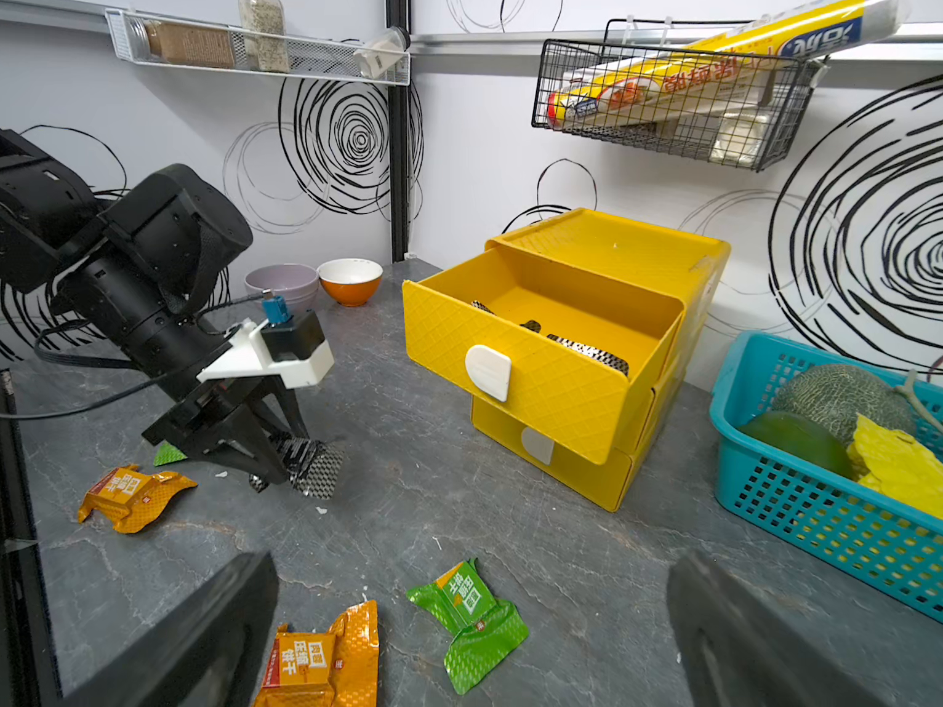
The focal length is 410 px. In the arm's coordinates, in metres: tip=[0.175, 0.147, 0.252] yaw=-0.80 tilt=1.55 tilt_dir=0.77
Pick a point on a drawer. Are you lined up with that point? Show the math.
Drawer: at (570, 408)
Going straight down, the gripper lands: below the image
Offset right in the image ≈ 0.065 m
Offset up in the image ≈ 0.154 m
Image right, in the arm's axes = (cos(yaw), sin(yaw)) = (cos(-0.80), sin(-0.80)) = (0.697, -0.717)
Image up, in the arm's axes = (-sin(yaw), cos(yaw)) = (0.717, 0.697)
Move = offset right × image right + offset up × image up = 0.065 × (0.697, -0.717) + 0.154 × (0.717, 0.697) = (0.156, 0.061) m
Goal = tip + move = (0.175, 0.147) + (0.156, 0.061) = (0.331, 0.208) m
Length of the move = √(0.156² + 0.061²) = 0.168 m
Lined up (within 0.02 m)? 0.168 ≥ 0.02, so no
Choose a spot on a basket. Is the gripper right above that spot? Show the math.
Basket: at (850, 523)
Going straight down, the gripper lands: below the image
Offset right in the image ≈ 0.332 m
Offset up in the image ≈ 0.186 m
Image right, in the arm's axes = (cos(yaw), sin(yaw)) = (cos(-0.80), sin(-0.80)) = (0.697, -0.717)
Image up, in the arm's axes = (-sin(yaw), cos(yaw)) = (0.717, 0.697)
Move = offset right × image right + offset up × image up = 0.332 × (0.697, -0.717) + 0.186 × (0.717, 0.697) = (0.365, -0.108) m
Goal = tip + move = (0.175, 0.147) + (0.365, -0.108) = (0.540, 0.039) m
Length of the move = √(0.365² + (-0.108)²) = 0.381 m
Lined up (within 0.02 m)? 0.381 ≥ 0.02, so no
